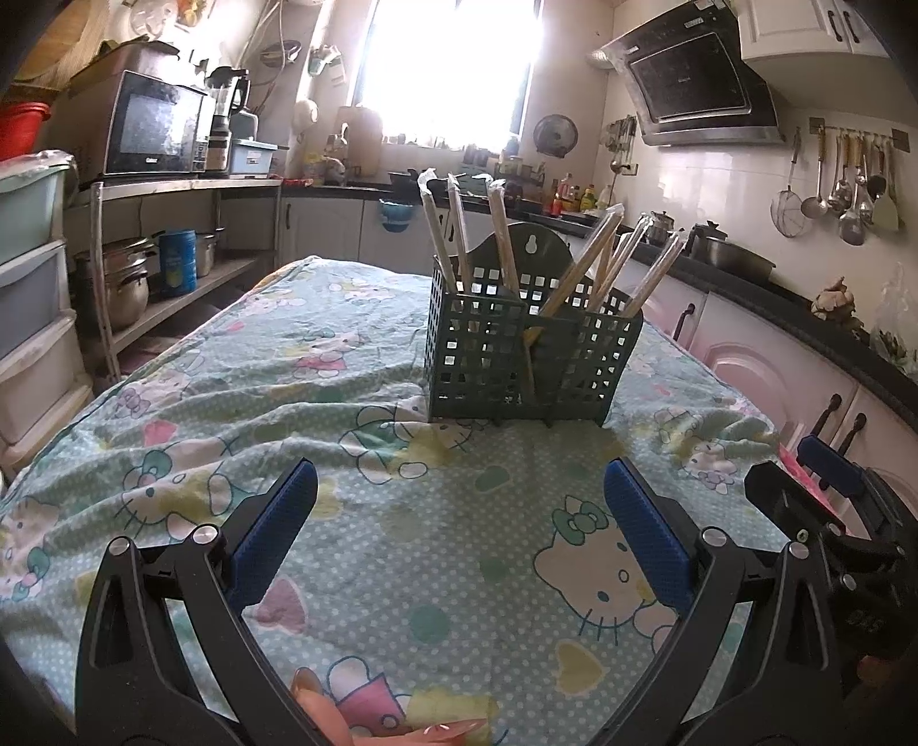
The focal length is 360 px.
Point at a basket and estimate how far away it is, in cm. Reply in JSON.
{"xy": [476, 376], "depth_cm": 27.6}
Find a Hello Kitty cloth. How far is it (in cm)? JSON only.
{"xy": [460, 573], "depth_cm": 16.4}
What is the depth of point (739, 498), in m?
0.230
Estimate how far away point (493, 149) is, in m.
1.956
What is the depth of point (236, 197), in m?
1.367
